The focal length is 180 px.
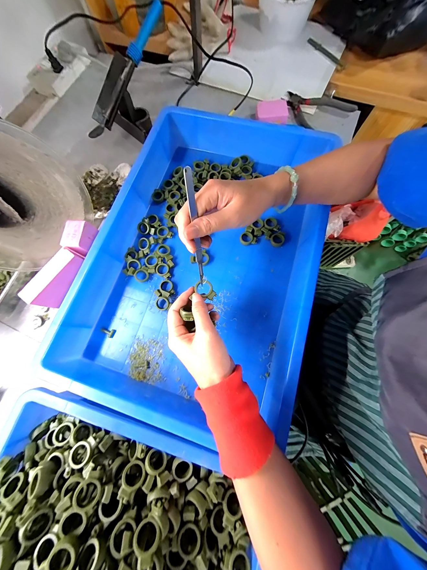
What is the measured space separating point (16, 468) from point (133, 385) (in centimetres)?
17.9

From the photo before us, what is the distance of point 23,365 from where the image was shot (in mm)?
348

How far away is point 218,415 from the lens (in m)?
0.20

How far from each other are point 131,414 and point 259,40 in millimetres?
1023

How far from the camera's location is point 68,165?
1.144ft

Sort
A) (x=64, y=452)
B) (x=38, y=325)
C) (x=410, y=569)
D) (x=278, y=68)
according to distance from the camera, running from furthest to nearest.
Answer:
(x=278, y=68) → (x=38, y=325) → (x=64, y=452) → (x=410, y=569)

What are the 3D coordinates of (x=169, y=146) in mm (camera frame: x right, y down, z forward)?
(-103, -327, 442)

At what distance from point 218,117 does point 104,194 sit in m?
0.30

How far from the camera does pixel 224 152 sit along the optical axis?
0.45 metres

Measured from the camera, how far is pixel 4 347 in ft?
1.19

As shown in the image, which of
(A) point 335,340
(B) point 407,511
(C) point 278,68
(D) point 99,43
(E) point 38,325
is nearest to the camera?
(B) point 407,511

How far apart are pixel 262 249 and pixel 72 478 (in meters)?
0.44

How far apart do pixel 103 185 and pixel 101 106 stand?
16.5cm

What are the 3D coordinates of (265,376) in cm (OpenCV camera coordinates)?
(9.2, 16.0, 31.8)

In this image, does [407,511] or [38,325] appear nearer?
[407,511]

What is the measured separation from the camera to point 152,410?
25.4 cm

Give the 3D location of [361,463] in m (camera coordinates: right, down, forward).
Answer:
(0.193, 0.233, 0.238)

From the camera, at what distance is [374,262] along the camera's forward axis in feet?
3.84

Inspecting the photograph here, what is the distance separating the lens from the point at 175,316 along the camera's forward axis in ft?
0.83

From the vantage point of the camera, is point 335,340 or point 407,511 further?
point 335,340

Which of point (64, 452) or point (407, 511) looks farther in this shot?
point (64, 452)

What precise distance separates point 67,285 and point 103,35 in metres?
0.85

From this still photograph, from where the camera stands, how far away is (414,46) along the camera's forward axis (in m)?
0.51
